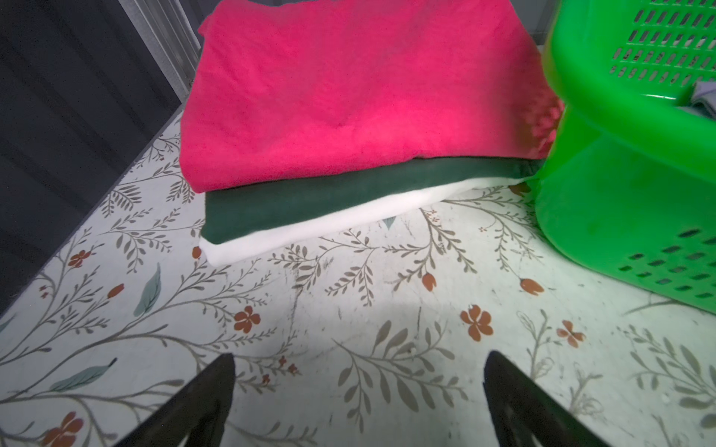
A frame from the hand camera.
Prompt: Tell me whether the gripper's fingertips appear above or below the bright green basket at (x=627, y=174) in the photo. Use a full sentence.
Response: In the photo, the gripper's fingertips are below the bright green basket at (x=627, y=174).

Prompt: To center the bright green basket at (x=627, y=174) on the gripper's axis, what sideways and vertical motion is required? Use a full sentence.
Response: The alignment correction needed for the bright green basket at (x=627, y=174) in the gripper's frame is 10.7 centimetres to the right and 6.0 centimetres up.

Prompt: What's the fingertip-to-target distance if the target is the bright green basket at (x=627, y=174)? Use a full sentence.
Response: The gap between the jaw tips and the bright green basket is about 12.7 centimetres.

